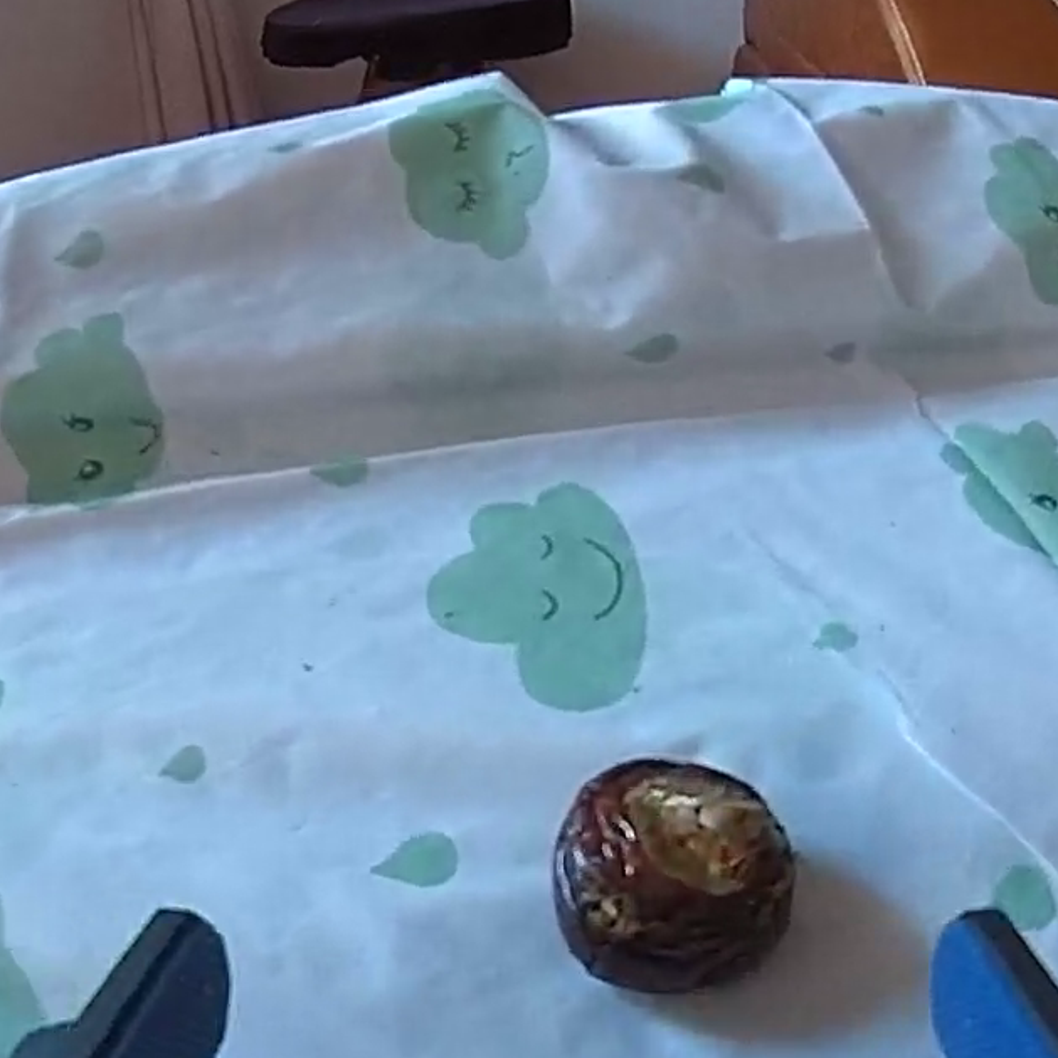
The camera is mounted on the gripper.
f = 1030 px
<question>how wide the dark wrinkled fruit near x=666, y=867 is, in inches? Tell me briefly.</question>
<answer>The dark wrinkled fruit near x=666, y=867 has a width of 1.4 inches.</answer>
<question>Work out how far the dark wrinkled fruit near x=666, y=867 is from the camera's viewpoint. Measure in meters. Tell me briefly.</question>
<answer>In this image, the depth of the dark wrinkled fruit near x=666, y=867 is roughly 0.143 meters.</answer>
